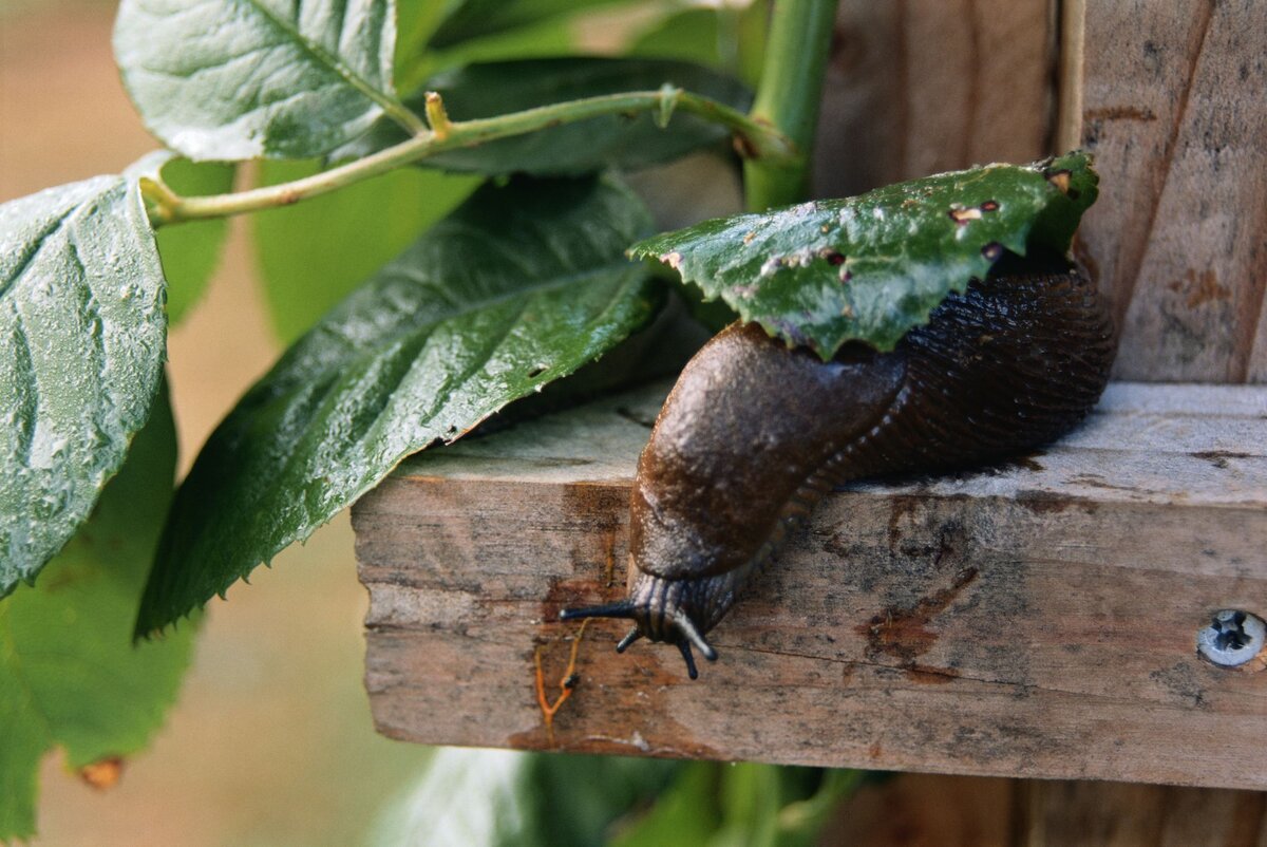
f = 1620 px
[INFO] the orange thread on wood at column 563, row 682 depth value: 215 millimeters
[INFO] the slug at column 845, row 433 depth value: 198 millimeters
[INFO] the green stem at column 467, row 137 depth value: 221 millimeters
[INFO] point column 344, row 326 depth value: 241 millimeters
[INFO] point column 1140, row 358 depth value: 235 millimeters
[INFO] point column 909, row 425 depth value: 200 millimeters
